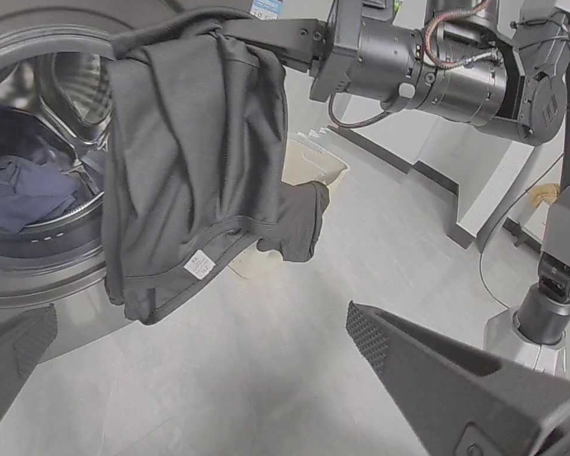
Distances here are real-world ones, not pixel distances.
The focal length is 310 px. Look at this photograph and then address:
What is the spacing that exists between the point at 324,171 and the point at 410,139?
5.611 feet

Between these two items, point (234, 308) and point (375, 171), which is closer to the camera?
point (234, 308)

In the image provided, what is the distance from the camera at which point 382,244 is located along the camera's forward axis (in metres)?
1.456

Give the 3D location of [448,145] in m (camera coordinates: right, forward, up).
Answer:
(1.383, 2.458, 0.615)

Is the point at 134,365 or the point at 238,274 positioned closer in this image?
the point at 134,365

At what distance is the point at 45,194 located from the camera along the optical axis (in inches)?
17.24

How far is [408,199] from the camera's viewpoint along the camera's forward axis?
2.063 meters

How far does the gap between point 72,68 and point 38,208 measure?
279 mm

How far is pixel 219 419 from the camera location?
23.90 inches

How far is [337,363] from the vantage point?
2.800ft

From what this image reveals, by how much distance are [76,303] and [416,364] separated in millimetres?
530

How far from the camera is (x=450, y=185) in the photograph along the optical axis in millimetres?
2591

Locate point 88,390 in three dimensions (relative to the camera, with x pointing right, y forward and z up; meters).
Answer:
(-0.357, 0.510, -0.347)

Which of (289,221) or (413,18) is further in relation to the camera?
(413,18)

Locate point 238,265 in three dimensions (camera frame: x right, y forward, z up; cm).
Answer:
(-13.2, 91.4, -11.2)

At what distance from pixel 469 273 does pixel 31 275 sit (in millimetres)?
1854

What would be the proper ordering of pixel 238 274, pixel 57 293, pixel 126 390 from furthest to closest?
pixel 238 274 > pixel 126 390 > pixel 57 293

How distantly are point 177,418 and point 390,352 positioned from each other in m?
0.636

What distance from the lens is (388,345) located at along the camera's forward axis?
92mm

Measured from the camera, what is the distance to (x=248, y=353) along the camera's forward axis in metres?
0.760

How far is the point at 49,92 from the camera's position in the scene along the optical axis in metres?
0.412

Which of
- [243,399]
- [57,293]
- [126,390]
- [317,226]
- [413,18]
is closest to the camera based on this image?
[57,293]

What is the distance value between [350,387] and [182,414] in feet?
1.430
